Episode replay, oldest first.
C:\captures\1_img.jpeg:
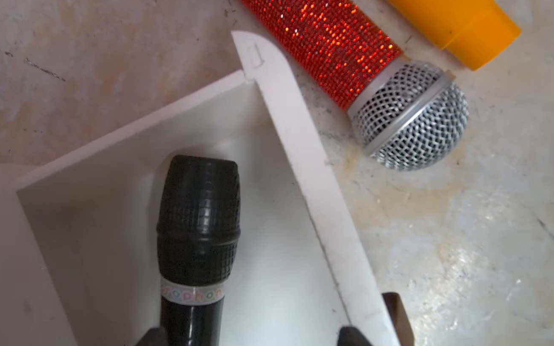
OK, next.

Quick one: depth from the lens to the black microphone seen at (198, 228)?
13.4 cm
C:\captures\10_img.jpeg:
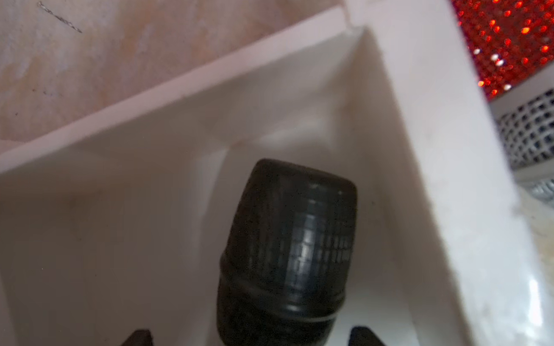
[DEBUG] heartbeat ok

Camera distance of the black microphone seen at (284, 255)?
8.2 cm
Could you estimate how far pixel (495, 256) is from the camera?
5.6 cm
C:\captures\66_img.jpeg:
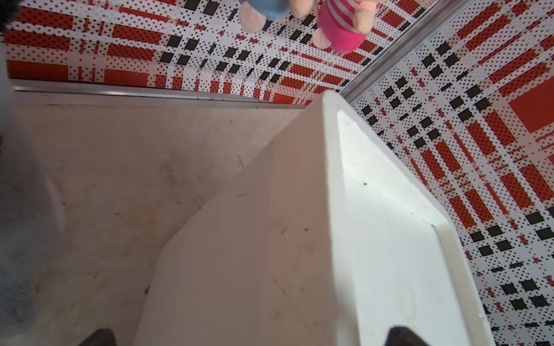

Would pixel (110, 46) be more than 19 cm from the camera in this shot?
yep
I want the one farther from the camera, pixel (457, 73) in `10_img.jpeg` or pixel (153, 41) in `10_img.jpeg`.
pixel (153, 41) in `10_img.jpeg`
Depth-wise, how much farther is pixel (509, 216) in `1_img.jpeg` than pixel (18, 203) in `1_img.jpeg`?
5.7 cm
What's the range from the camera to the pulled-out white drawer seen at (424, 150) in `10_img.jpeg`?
5.9 cm
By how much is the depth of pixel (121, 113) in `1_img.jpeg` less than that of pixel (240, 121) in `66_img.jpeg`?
35.8 cm
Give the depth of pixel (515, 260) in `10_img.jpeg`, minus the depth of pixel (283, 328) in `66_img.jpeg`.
-5.6 cm
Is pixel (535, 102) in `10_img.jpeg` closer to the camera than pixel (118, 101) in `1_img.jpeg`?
yep
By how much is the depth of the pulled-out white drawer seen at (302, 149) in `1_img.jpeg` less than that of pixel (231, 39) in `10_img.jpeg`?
2.9 cm
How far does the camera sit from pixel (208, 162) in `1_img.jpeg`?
14.1 cm
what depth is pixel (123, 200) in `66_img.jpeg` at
34.3 cm
